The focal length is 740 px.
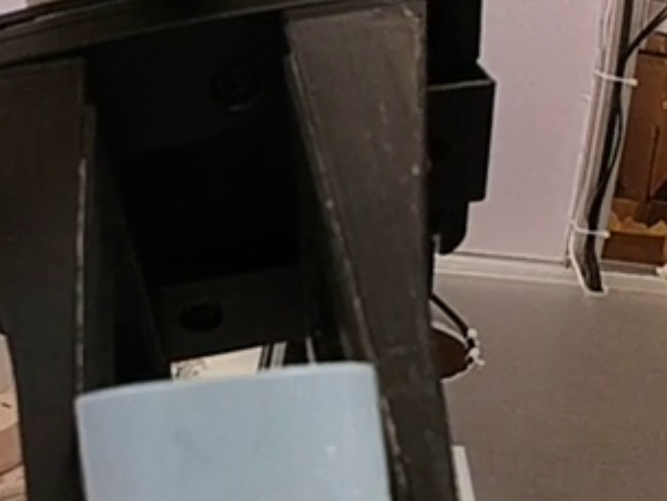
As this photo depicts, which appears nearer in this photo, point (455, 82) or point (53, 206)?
point (53, 206)

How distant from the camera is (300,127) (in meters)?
0.089

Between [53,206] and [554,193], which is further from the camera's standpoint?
[554,193]

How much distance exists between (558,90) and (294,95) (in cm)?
64.5

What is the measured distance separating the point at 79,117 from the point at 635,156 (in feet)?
6.321

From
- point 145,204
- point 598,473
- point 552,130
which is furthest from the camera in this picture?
point 552,130

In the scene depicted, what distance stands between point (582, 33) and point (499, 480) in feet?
1.461

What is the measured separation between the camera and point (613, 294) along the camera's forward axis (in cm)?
68.5

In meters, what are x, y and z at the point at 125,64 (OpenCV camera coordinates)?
(-0.029, -0.027, 0.100)

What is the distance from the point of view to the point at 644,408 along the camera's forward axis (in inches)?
19.42

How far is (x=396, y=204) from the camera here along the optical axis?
8.4 centimetres

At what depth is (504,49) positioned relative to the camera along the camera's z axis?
671 millimetres

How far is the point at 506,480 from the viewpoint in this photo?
41.0 cm

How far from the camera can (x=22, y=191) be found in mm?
84

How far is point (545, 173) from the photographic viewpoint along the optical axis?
710 mm

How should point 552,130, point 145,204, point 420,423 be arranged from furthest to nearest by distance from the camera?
1. point 552,130
2. point 145,204
3. point 420,423

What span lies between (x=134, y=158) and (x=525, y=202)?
0.649 meters

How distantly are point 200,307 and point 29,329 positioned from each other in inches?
2.44

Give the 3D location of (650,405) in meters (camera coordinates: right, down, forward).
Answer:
(0.232, 0.108, 0.498)

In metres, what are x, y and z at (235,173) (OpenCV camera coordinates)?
(-0.016, -0.013, 0.119)

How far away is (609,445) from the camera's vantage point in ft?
1.476

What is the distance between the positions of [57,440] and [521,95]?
0.673 m

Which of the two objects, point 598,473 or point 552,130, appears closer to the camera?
point 598,473
